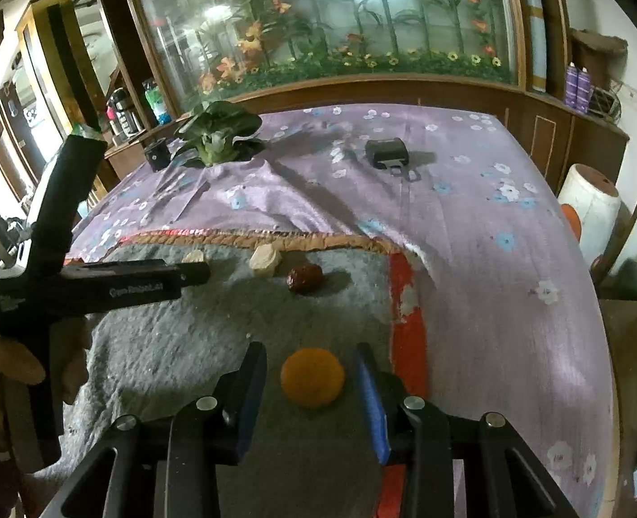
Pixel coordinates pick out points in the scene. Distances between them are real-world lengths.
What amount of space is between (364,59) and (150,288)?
1288 mm

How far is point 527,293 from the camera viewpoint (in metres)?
0.164

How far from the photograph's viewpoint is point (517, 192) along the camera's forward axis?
24.3cm

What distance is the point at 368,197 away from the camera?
28.4 centimetres

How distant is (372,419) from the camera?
7.5 centimetres

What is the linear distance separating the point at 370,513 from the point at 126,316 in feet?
0.854

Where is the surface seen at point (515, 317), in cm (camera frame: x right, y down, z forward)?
(13.8, 3.8, 15.5)

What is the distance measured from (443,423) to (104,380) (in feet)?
0.820

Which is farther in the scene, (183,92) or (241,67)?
(183,92)

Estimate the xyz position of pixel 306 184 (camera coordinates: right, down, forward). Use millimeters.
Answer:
(-14, -90, 328)

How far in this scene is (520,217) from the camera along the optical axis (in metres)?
0.217

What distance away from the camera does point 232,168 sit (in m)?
0.391

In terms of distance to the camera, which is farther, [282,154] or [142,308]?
[282,154]

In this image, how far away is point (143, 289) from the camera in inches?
5.01

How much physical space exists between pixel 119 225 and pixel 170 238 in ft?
0.642

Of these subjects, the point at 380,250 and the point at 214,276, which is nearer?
the point at 380,250

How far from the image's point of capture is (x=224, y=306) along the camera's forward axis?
0.208 m
